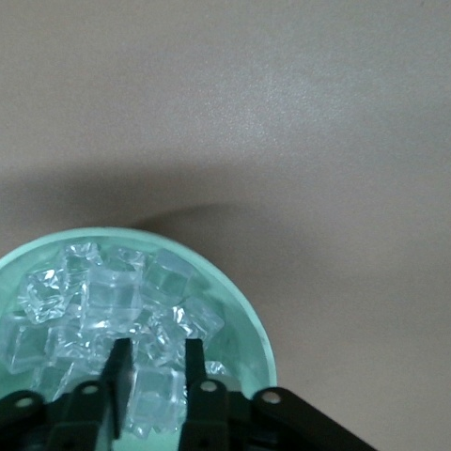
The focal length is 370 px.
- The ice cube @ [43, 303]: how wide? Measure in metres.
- around 0.021 metres
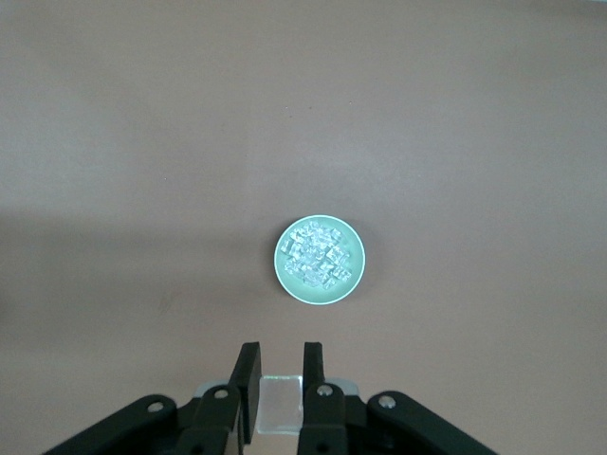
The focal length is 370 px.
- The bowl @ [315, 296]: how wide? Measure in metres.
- around 0.137 metres
